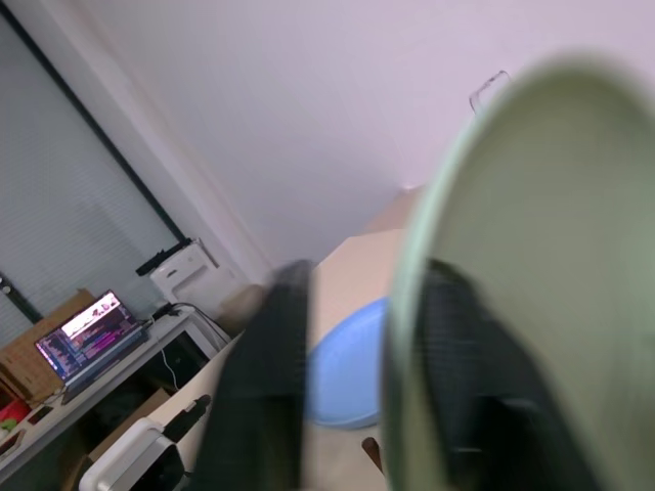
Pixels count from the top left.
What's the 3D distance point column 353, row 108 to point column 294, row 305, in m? 0.883 metres
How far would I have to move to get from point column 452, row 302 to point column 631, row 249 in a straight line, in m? 0.132 metres
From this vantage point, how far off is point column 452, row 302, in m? 0.076 metres
